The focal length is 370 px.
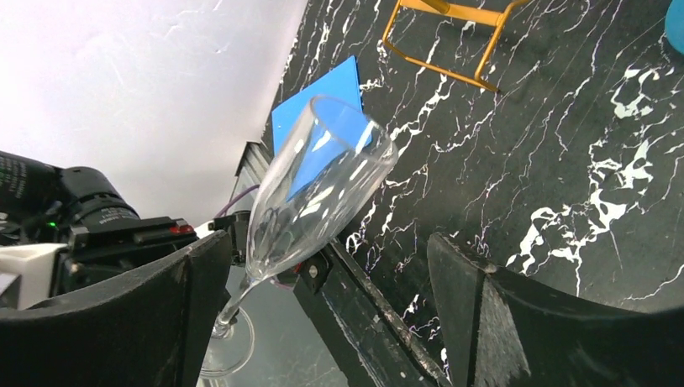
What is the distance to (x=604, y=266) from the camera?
0.962 feet

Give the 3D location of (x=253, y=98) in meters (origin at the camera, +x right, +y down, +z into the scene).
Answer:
(-0.186, -0.200, 0.769)

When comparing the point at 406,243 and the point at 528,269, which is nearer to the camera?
the point at 528,269

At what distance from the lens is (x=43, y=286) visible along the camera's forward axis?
26.0cm

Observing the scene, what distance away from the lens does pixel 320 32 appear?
25.33 inches

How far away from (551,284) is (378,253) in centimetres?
22.1

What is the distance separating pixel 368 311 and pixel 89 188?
361 millimetres

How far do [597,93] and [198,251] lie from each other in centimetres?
34.2

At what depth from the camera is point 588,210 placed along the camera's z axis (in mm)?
305

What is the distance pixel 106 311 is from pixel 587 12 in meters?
0.41

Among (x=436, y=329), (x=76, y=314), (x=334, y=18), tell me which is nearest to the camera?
(x=76, y=314)

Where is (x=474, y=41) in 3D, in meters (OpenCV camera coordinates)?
(0.148, -0.170, 0.403)

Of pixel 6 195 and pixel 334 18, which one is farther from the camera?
pixel 334 18

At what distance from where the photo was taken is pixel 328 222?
0.19 m

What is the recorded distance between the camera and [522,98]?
357 mm

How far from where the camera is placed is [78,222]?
29.8cm

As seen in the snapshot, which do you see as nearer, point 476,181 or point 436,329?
point 476,181

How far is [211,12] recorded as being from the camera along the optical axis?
641 millimetres

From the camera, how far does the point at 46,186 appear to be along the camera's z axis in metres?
0.32

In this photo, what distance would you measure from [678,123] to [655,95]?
28 mm

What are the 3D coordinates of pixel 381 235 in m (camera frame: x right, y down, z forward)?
(0.053, 0.057, 0.494)

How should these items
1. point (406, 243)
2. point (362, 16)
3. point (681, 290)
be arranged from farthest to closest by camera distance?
1. point (362, 16)
2. point (406, 243)
3. point (681, 290)

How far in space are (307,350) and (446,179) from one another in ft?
1.25
